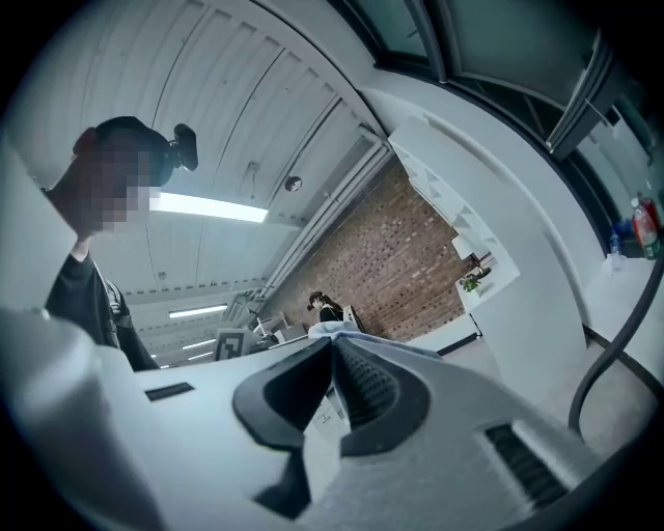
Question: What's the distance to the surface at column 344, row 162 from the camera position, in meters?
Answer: 2.10 meters

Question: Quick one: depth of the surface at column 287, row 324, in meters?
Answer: 3.50 meters

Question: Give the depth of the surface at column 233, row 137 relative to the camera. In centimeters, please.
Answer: 113 centimeters

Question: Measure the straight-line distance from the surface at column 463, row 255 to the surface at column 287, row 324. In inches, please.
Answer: 142 inches

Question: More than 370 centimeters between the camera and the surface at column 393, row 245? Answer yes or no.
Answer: no

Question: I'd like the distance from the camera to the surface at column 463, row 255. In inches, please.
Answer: 41 inches

